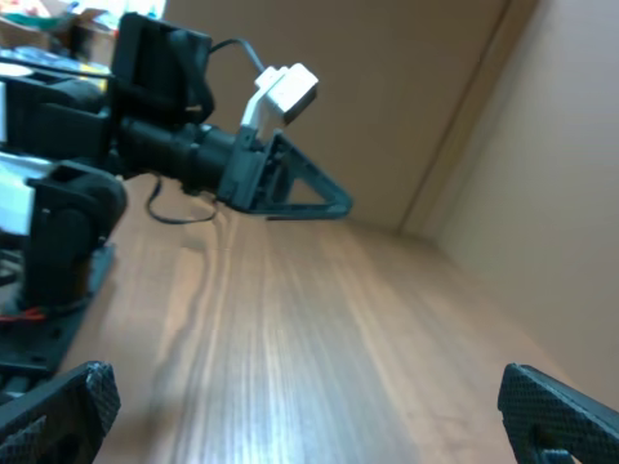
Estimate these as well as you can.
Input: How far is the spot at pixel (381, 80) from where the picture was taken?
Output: 92.4 cm
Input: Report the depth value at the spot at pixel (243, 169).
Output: 30.9 cm
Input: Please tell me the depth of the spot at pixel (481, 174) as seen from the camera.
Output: 99.4 cm
